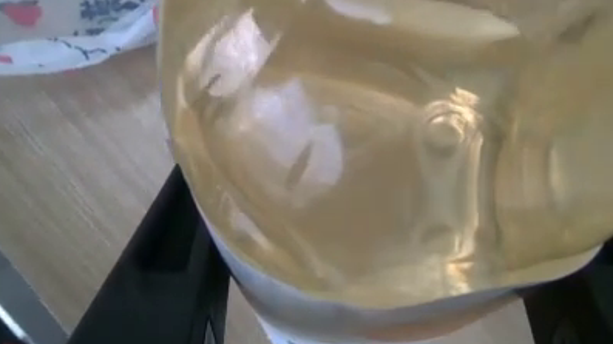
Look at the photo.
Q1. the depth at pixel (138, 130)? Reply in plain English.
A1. It's roughly 38.1 cm from the lens.

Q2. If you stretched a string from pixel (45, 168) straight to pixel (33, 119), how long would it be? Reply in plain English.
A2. About 4.0 cm.

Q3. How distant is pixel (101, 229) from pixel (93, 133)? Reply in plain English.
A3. I'd say 7.3 cm.

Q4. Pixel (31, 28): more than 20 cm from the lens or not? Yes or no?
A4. Yes

